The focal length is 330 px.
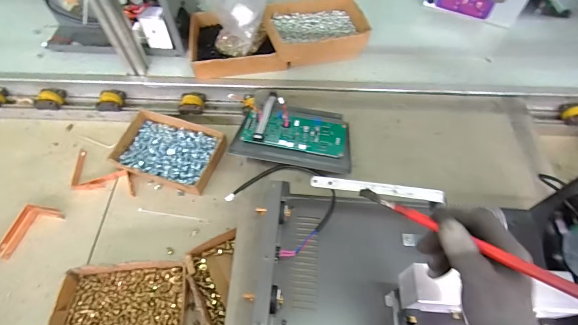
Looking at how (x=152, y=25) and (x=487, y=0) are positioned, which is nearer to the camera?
(x=152, y=25)

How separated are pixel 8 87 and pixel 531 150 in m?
1.198

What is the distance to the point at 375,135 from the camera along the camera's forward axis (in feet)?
2.311

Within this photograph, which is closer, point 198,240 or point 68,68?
point 198,240

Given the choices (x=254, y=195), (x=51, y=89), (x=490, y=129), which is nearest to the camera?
(x=254, y=195)

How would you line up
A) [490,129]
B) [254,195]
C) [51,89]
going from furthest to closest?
[51,89] > [490,129] > [254,195]

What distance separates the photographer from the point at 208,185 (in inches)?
28.49

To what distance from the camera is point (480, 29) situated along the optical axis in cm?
89.3

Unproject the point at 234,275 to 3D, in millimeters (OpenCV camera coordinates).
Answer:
(-91, 186, 550)

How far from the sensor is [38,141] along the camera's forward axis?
2.568 ft

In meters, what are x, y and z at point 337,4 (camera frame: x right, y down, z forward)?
(0.118, -0.389, 0.817)

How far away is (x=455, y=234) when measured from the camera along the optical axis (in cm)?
28.7

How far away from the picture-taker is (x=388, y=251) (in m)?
0.559

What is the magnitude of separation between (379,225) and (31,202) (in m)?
0.729

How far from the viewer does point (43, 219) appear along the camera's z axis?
682 mm

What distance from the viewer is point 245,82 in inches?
30.70

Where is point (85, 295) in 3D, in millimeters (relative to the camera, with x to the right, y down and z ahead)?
(-364, 238, 593)

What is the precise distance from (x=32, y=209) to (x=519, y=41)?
125.0cm

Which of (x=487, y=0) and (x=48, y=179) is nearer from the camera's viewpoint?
(x=48, y=179)

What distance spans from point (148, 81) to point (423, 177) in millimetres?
644

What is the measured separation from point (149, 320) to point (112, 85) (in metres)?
0.539

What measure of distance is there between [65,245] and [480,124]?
2.898 ft

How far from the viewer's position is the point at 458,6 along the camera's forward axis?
0.873m
